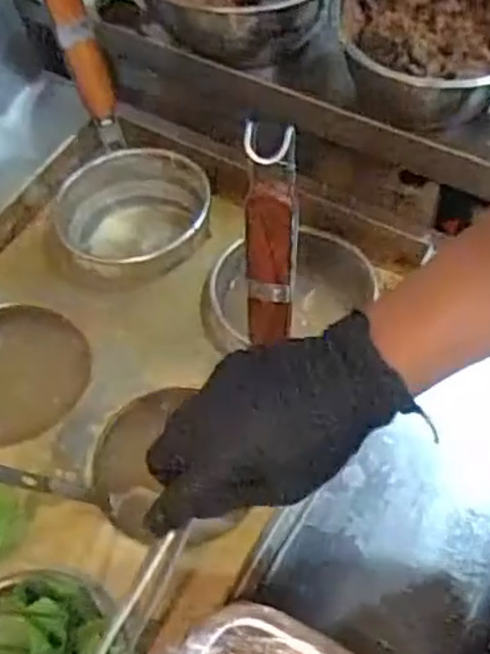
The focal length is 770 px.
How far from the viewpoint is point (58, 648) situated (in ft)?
1.54

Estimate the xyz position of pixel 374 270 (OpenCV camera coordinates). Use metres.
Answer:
(0.109, -0.046, 0.653)

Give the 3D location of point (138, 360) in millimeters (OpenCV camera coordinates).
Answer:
(-84, 27, 617)

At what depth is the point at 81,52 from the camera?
0.66 meters

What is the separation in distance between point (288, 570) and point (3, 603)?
7.42 inches

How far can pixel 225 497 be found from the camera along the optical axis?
0.41 meters

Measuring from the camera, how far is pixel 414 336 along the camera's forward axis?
37.7cm

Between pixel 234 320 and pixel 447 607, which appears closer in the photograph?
pixel 447 607

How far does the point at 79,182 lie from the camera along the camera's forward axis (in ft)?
2.33

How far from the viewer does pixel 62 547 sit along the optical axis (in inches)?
21.08

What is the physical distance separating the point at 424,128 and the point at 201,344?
26.2cm

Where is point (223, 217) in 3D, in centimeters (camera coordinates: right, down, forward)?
(-1.8, -9.5, 69.2)

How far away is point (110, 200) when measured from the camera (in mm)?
720

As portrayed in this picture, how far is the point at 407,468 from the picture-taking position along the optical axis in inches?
21.86

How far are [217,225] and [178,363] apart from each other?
0.14 meters

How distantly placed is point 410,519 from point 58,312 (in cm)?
32.5

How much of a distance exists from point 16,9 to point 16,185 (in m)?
0.20

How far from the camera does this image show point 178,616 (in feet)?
1.66

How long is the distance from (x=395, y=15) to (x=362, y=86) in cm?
5.9

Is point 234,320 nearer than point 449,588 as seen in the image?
No
